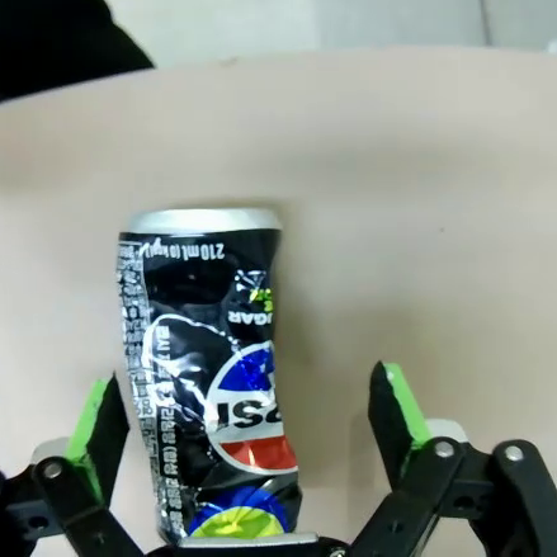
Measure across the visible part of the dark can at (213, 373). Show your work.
True span ≈ 4.2 cm
Edge pixels: (130, 380), (273, 369)
Span in the image = √((273 − 130)² + (380 − 369)²) = 143 px
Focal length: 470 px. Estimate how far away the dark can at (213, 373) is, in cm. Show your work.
Distance from the camera = focal length × true span ÷ span in the image = 470 × 4.2 ÷ 143 = 13.8 cm
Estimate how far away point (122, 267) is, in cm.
13.1
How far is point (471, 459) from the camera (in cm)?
9.2
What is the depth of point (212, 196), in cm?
17.0
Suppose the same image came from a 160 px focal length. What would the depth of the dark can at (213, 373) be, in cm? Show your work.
Distance from the camera = focal length × true span ÷ span in the image = 160 × 4.2 ÷ 143 = 4.7 cm
